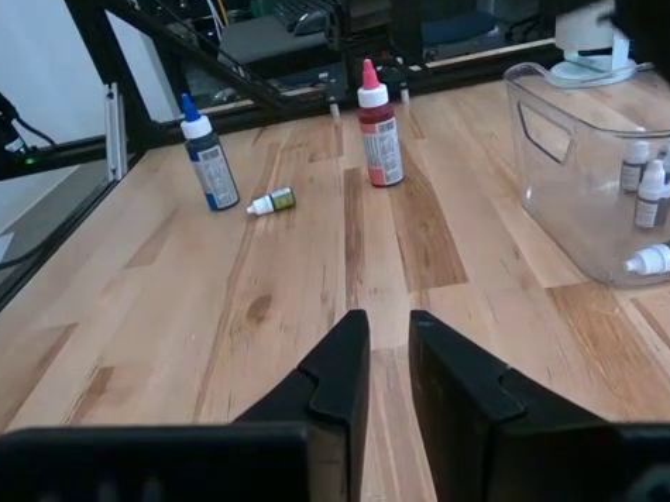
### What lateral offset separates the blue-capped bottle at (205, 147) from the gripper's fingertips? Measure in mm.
left by 151

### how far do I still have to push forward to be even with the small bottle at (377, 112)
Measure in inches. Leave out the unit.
13.7

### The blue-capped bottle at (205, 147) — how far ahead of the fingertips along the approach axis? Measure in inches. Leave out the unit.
14.5

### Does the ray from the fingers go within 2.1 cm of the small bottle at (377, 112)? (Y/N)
N

